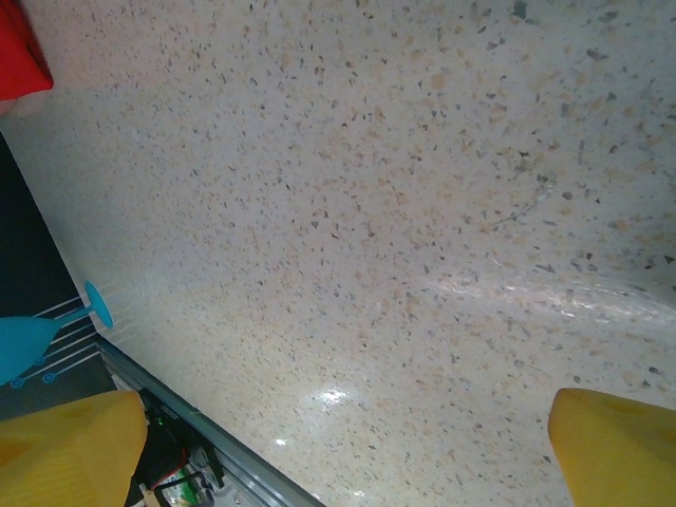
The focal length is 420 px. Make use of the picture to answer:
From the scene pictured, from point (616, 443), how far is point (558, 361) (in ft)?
0.197

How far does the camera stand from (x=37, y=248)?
67.1 cm

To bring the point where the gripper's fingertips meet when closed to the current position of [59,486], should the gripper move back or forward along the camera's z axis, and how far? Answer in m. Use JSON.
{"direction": "back", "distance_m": 0.024}

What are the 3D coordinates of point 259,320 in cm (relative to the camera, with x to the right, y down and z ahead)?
(-5.0, 3.9, 26.0)

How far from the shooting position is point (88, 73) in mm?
288

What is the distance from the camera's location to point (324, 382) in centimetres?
23.5

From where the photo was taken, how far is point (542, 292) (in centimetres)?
12.3

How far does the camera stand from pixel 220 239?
251 mm

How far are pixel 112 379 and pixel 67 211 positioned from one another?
0.411 m

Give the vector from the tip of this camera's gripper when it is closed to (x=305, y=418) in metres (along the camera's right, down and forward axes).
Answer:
(-0.024, 0.071, 0.178)

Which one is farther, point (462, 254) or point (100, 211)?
point (100, 211)

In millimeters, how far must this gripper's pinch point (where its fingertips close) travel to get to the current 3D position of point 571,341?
75

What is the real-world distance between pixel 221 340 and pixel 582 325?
259 mm

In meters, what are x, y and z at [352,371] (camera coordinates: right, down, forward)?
(0.006, 0.058, 0.211)

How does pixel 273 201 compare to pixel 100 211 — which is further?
pixel 100 211

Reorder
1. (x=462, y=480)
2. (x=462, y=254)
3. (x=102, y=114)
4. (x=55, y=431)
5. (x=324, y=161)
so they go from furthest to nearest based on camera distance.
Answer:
(x=102, y=114), (x=462, y=480), (x=324, y=161), (x=462, y=254), (x=55, y=431)

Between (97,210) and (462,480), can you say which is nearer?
(462,480)

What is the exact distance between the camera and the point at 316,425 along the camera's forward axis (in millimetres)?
265

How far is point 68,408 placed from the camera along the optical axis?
83 mm

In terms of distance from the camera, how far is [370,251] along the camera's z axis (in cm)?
16.7

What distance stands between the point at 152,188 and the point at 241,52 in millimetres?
155

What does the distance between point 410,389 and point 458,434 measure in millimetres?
27

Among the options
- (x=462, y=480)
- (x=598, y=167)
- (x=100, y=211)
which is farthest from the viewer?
(x=100, y=211)

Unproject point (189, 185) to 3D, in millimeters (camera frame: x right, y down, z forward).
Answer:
(-91, -44, 250)

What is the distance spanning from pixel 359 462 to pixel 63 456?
20.5cm

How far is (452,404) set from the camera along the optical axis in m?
0.170

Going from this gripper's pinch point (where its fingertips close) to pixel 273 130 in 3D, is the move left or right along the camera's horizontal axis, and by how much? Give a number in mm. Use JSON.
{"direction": "left", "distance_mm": 30}
